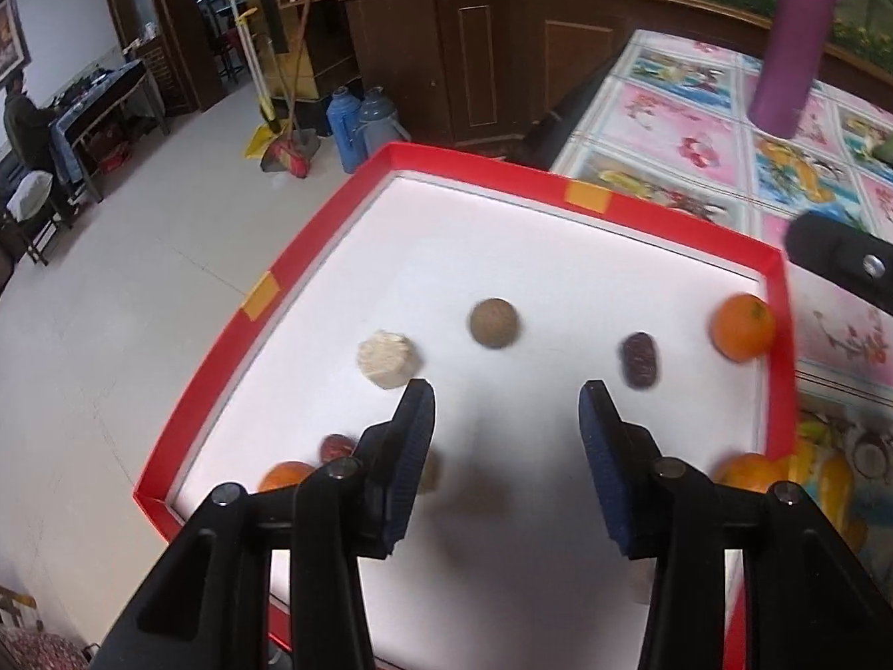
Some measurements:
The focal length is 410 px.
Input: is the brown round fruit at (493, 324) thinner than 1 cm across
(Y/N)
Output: N
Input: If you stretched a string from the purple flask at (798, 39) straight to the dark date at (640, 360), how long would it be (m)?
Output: 0.361 m
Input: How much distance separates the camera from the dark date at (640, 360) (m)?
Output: 0.173 m
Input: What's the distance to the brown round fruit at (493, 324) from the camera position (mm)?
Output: 181 mm
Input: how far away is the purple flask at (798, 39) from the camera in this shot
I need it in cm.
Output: 26.7 cm
